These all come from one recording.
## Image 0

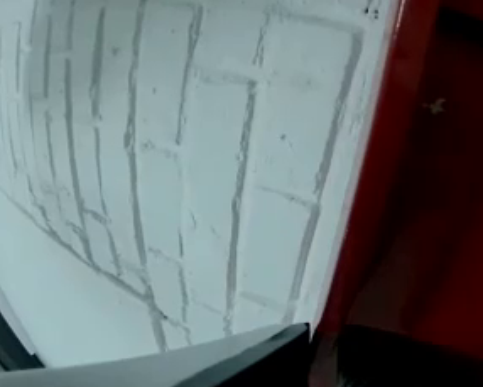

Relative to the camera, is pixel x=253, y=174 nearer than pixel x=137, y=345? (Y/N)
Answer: Y
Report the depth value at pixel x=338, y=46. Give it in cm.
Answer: 13.6
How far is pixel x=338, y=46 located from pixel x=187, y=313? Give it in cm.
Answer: 33.2
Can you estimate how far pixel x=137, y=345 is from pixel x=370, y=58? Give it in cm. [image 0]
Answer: 57.8
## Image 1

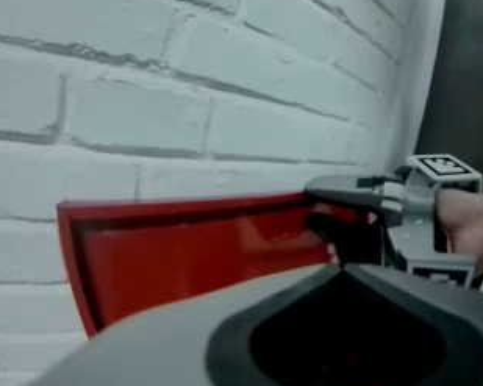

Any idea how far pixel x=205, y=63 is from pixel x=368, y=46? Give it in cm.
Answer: 23.0
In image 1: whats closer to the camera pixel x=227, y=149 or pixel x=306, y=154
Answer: pixel x=227, y=149
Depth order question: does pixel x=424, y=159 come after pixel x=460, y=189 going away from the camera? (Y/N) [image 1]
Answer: Y
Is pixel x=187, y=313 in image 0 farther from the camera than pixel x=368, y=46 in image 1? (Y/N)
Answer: Y
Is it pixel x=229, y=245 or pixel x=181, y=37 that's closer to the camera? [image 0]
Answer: pixel x=181, y=37
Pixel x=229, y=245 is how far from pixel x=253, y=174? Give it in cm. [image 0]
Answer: 7.8
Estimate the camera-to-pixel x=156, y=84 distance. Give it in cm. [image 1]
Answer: 18.3
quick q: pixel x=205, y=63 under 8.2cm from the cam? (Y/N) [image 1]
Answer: N
